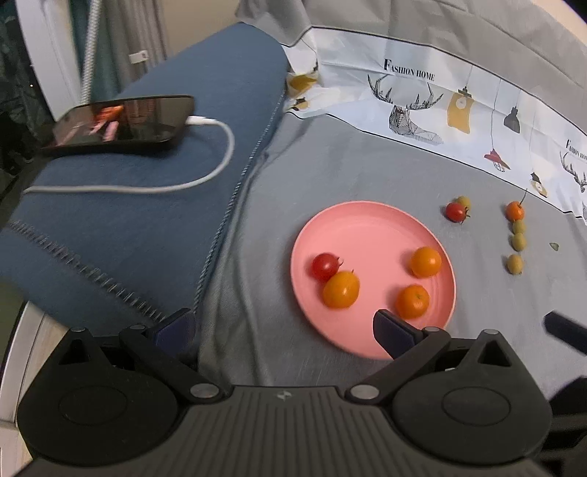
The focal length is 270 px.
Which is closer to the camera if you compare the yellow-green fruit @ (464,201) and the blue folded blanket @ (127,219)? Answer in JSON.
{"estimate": "blue folded blanket"}

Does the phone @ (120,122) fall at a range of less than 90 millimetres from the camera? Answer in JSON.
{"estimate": false}

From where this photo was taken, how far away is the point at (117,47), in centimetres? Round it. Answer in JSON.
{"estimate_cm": 46}

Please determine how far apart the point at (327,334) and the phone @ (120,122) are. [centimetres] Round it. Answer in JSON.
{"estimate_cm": 27}

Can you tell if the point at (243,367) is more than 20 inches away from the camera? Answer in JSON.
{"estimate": false}

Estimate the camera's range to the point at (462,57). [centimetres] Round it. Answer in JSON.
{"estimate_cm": 41}

